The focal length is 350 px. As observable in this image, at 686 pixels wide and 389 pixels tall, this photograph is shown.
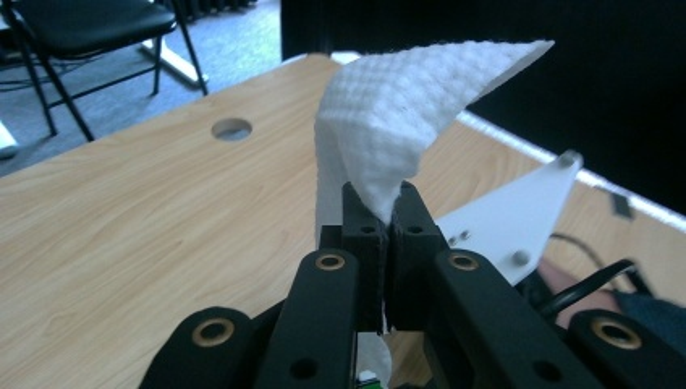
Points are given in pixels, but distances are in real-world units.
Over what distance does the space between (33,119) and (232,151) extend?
1405 mm

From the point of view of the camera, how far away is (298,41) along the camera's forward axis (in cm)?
135.6

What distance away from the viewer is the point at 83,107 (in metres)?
1.39

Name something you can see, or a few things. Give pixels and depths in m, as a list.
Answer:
- white tissue [405,114]: 0.084 m

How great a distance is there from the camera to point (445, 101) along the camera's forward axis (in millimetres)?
85

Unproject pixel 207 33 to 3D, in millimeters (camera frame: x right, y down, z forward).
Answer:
(-766, -915, 1978)

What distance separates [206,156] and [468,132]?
344mm

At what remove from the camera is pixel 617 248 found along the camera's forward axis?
0.36 metres

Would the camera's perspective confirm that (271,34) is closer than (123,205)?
No

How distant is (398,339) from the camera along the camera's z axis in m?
0.28

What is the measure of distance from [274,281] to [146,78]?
1640 mm

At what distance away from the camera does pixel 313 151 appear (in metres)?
0.42

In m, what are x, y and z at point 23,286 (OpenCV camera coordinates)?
(-0.252, 0.072, 0.275)

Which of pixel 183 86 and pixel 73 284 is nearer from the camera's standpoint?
pixel 73 284

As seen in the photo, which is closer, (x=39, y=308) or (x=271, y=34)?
(x=39, y=308)

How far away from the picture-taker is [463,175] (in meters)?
0.42

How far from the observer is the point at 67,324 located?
0.847 ft

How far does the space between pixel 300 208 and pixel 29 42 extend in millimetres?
1046
